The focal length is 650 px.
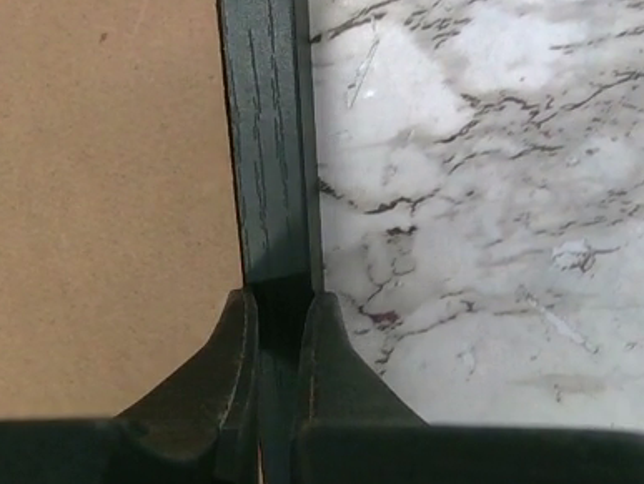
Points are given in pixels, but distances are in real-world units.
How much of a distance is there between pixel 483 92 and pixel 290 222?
49mm

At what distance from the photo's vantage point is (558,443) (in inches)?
1.31

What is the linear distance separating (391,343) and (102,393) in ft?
0.27

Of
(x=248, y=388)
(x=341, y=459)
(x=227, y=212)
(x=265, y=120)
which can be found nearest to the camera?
(x=341, y=459)

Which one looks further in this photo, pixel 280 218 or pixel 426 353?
pixel 426 353

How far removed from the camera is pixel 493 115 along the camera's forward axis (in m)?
0.14

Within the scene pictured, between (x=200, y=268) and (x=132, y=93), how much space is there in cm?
4.5

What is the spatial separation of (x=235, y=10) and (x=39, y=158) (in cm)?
6.6

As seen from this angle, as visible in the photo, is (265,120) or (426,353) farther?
(426,353)

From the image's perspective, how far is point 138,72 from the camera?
147 mm

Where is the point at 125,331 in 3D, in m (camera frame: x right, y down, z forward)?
(-0.052, 0.024, 0.173)

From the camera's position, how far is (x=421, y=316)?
156 mm

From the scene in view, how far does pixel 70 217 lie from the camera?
6.44 inches

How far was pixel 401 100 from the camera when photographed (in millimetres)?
140

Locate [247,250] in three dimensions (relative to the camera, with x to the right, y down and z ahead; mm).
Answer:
(-16, 2, 142)

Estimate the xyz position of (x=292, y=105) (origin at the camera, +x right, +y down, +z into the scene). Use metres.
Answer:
(-0.006, -0.028, 0.132)

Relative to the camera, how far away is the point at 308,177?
14.0cm

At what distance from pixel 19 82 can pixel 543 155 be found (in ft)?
0.40

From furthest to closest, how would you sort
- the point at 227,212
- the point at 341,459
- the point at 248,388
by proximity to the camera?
the point at 227,212, the point at 248,388, the point at 341,459

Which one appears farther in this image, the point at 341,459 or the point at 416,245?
the point at 416,245

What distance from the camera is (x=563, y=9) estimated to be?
129 millimetres

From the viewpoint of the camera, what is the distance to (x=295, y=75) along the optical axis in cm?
13.0

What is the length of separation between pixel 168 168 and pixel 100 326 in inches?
1.96
